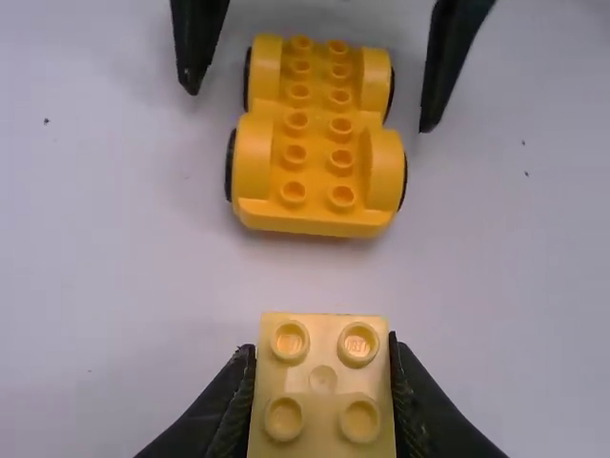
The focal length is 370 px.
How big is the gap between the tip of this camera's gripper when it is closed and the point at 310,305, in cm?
3.2

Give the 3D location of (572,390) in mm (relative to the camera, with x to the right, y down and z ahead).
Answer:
(86, 52, 122)

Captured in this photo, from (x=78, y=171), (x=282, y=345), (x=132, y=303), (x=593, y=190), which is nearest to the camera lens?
(x=282, y=345)

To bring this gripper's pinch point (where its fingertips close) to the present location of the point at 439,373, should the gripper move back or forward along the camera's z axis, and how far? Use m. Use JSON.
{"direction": "forward", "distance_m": 0.024}

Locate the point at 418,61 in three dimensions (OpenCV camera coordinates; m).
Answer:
(0.058, -0.094, 0.204)

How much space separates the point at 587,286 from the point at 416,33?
0.538 feet

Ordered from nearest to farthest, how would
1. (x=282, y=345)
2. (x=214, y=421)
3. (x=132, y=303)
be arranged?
(x=214, y=421) → (x=282, y=345) → (x=132, y=303)

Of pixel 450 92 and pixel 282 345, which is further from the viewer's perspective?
pixel 450 92

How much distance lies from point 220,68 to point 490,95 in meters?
0.14

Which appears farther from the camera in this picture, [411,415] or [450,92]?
[450,92]

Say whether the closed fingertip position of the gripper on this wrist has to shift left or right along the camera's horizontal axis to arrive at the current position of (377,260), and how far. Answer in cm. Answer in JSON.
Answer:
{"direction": "right", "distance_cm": 2.3}

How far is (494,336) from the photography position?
0.13 m

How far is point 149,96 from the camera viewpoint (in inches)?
6.47

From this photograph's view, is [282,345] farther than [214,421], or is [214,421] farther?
[282,345]

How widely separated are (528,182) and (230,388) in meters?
0.16

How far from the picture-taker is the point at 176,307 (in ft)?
0.39

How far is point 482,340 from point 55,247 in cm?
14.8

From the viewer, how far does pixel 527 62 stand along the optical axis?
21.8cm

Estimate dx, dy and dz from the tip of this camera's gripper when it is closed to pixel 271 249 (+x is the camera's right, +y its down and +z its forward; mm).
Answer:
(-16, -28, 39)

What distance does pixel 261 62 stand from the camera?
0.14 m

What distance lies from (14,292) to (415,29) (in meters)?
0.23

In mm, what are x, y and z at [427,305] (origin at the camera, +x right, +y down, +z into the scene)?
(40, 26, 131)

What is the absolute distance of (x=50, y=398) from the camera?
0.10 m

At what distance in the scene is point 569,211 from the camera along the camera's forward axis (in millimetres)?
162

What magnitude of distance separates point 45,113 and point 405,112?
0.16 meters

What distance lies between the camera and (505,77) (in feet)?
0.68

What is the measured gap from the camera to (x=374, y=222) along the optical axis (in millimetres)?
121
